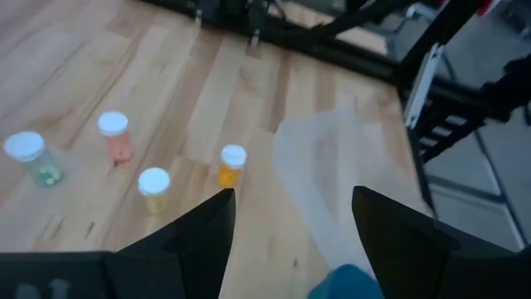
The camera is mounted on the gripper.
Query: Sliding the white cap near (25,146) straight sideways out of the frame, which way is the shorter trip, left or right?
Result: left
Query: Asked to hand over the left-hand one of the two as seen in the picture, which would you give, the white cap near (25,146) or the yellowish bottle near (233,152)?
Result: the white cap
